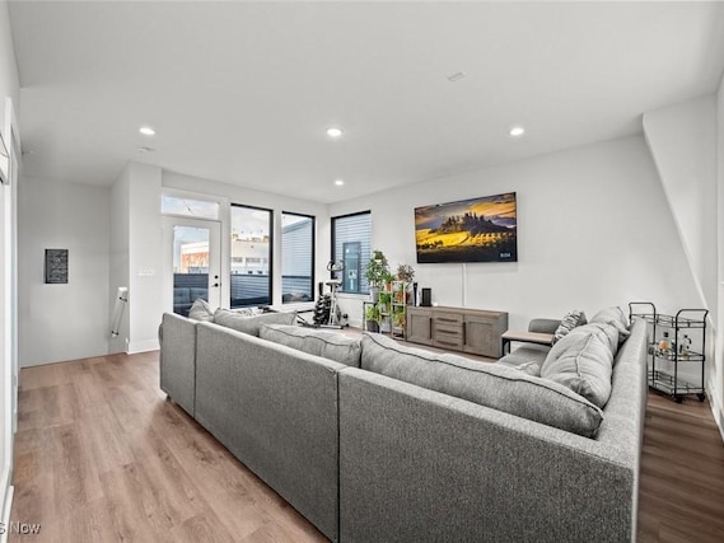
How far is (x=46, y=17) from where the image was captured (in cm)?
208

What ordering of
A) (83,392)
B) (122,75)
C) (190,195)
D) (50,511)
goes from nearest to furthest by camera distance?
(50,511)
(122,75)
(83,392)
(190,195)

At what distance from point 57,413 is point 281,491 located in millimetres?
2411

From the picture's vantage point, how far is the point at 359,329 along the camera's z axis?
22.2 feet

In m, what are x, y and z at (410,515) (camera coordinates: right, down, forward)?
(0.16, 0.81, 1.14)

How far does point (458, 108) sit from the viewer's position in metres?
3.09

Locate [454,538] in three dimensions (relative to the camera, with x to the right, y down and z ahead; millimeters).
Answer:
(281, 804, 1031)

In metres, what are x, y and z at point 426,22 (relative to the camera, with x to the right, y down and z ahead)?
(0.39, -1.47, 2.03)

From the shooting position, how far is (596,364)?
1269 millimetres

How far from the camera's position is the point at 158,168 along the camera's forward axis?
4943mm

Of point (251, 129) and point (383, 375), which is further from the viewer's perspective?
point (251, 129)

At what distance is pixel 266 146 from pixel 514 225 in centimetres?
327

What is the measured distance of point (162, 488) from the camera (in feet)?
6.23

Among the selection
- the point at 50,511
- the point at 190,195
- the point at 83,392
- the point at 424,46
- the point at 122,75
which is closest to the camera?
the point at 50,511

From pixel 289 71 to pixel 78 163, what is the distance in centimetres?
384

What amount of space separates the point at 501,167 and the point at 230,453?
4500 millimetres

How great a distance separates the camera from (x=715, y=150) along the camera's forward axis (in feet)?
8.99

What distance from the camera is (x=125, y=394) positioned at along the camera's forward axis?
3.31 m

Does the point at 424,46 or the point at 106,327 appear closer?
the point at 424,46

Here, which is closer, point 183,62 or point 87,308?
point 183,62

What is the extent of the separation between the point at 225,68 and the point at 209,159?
2.33 meters

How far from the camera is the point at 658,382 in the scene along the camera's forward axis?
10.6 feet

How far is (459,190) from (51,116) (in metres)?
4.73
